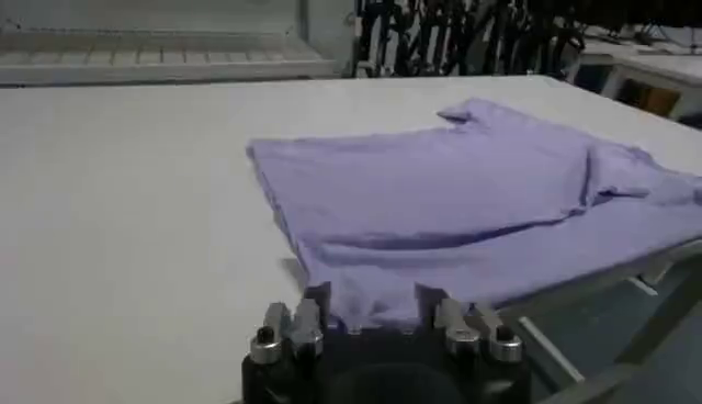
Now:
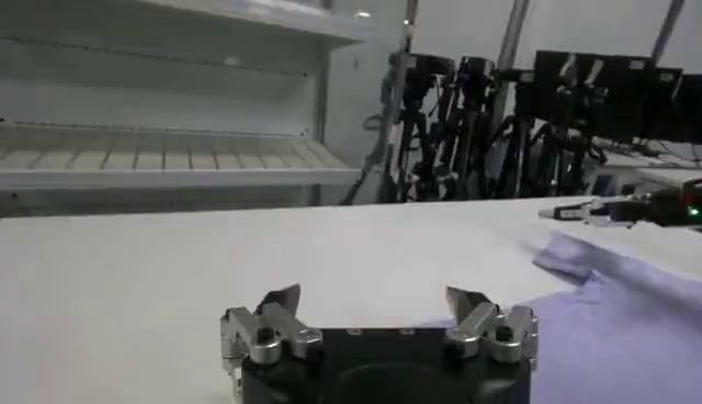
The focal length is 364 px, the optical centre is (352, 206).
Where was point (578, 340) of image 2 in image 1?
[434, 149]
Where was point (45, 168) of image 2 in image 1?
[67, 64]
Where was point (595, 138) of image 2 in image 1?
[590, 28]
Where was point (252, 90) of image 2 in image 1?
out of view
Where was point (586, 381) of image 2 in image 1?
[422, 164]
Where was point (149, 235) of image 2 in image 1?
[152, 96]
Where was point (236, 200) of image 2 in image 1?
hidden
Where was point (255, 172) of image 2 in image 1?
[240, 64]
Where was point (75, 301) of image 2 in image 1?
[110, 125]
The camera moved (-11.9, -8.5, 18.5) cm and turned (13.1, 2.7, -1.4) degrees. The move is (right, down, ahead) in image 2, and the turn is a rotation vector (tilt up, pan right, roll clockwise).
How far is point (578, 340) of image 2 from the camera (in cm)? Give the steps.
In image 1: (434, 149)
Lens distortion: small
Corrected for the turn = (434, 149) rotated by (-13.1, -2.7, 1.4) degrees = (416, 235)
Disparity in x = 416 - 578 = -162 px
Pixels from centre = 416 - 352 = 64 px
Depth = (focal length · move right - pixels from centre · move ahead) / disparity = (364 · (-11.9) - 64 · 18.5) / (-162) = (-4331.6 - 1184) / (-162) = -5515.6 / (-162) = 34.0 cm
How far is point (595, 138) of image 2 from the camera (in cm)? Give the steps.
In image 1: (590, 28)
Lens distortion: small
Corrected for the turn = (590, 28) rotated by (-13.1, -2.7, 1.4) degrees = (552, 130)
Disparity in x = 552 - 595 = -43 px
Pixels from centre = 552 - 352 = 200 px
Depth = (focal length · move right - pixels from centre · move ahead) / disparity = (364 · (-11.9) - 200 · 18.5) / (-43) = (-4331.6 - 3700) / (-43) = -8031.6 / (-43) = 186.8 cm
